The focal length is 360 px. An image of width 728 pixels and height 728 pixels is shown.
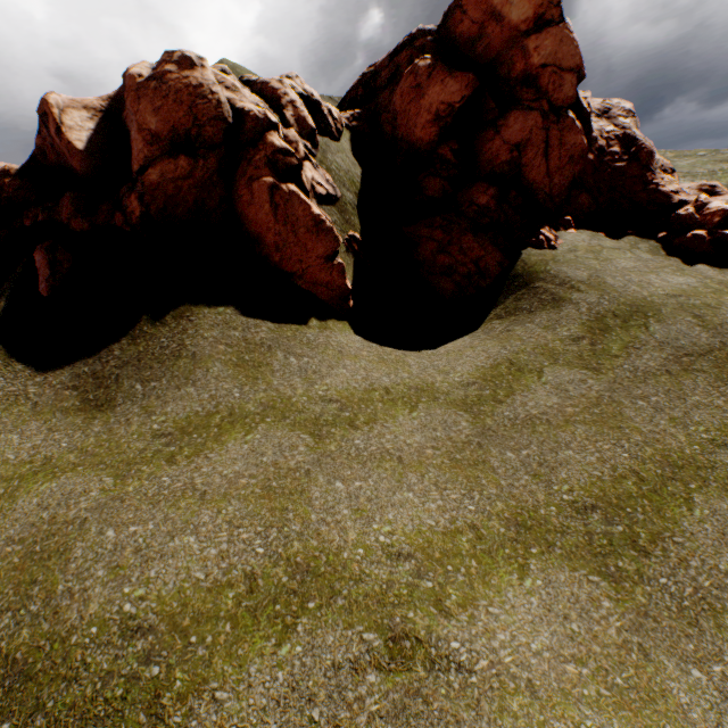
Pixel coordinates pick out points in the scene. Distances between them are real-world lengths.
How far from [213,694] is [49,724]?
5.07 ft

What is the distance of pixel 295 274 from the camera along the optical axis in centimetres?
934

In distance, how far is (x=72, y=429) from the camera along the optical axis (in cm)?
667

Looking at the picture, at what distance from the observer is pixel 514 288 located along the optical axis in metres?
10.9

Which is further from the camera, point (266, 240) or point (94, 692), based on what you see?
point (266, 240)

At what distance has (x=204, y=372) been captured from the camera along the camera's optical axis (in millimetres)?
7383

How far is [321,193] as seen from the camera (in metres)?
10.8

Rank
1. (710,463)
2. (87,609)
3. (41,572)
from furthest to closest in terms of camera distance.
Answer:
1. (710,463)
2. (41,572)
3. (87,609)

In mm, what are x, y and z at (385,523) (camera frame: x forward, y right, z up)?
(5125, 296, -2250)

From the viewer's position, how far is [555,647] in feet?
13.6

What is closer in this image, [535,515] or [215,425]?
[535,515]

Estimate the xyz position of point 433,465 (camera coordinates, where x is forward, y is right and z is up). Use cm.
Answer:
(614, 118, -172)

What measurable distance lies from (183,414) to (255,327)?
8.22ft

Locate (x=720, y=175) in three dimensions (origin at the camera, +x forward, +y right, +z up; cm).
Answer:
(3055, 2993, 1580)

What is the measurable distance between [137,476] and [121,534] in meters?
1.05

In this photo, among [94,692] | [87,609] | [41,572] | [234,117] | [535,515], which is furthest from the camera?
[234,117]

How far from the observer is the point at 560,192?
43.2 feet

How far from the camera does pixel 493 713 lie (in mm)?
3533

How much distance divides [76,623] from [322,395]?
460 cm

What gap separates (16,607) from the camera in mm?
4211

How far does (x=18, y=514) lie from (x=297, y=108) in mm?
11907

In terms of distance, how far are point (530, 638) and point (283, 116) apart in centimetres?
1326

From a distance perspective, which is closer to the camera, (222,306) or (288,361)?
(288,361)
